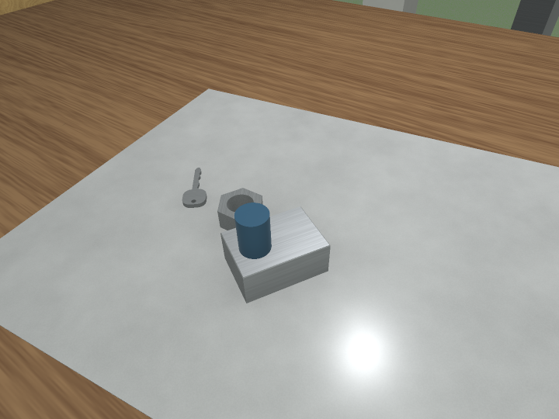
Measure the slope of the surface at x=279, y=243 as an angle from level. 0 deg
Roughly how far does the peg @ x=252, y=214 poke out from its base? 2.8 cm
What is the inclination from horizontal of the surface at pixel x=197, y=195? 1 deg
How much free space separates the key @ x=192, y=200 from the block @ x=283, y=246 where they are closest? 6.1 cm
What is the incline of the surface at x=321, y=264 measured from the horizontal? 90 deg
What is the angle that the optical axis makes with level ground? 42 deg
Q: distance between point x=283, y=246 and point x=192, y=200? 10.7 cm
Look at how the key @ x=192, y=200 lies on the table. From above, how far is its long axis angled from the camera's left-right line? 87 deg
